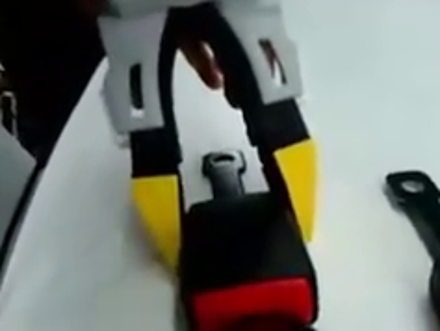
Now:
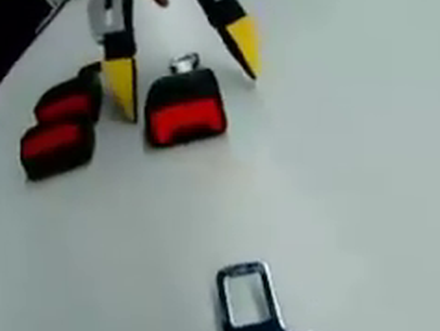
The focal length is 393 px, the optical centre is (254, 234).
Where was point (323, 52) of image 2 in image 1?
out of view
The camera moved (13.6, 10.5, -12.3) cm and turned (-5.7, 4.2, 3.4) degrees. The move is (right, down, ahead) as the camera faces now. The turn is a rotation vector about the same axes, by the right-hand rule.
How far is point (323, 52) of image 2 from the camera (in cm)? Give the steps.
In image 1: out of view, so can't triangulate
Depth ≈ 33.5 cm
